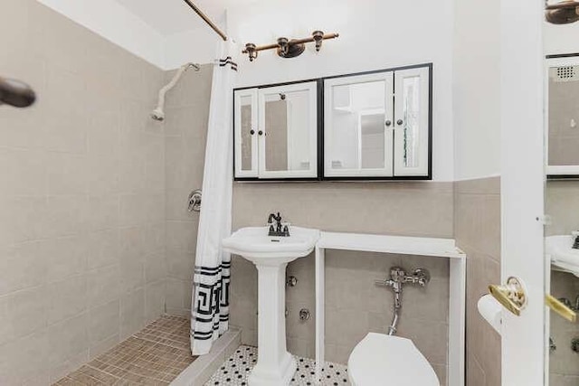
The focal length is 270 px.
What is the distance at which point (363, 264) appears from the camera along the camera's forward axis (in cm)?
169

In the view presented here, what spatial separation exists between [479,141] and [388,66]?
0.74 m

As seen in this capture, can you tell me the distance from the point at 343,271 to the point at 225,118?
4.20 feet

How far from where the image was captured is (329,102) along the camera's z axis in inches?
66.1

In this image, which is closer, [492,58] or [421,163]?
[492,58]

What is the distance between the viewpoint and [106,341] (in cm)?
182

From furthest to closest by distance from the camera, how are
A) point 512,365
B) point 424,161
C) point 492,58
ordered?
1. point 424,161
2. point 492,58
3. point 512,365

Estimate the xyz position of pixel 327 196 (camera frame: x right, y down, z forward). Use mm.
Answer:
(243, 23, 1754)

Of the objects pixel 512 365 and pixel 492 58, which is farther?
pixel 492 58

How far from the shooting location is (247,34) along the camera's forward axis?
1.91 metres

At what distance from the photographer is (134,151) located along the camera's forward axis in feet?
6.69

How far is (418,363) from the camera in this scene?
1170mm

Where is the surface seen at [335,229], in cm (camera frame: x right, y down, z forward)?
(29, 23, 174)

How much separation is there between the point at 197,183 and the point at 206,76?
0.85m

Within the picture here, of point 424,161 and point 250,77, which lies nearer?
point 424,161

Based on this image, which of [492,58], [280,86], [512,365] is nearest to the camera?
[512,365]

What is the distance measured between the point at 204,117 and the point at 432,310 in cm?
206

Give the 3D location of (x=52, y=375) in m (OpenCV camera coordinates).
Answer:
(-1.32, 1.02, 1.51)

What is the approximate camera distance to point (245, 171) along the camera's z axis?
6.15ft

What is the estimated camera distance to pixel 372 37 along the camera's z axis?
1.65m

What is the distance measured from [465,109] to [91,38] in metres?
2.24

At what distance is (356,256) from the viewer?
170 cm

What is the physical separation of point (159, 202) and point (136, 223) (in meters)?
0.26
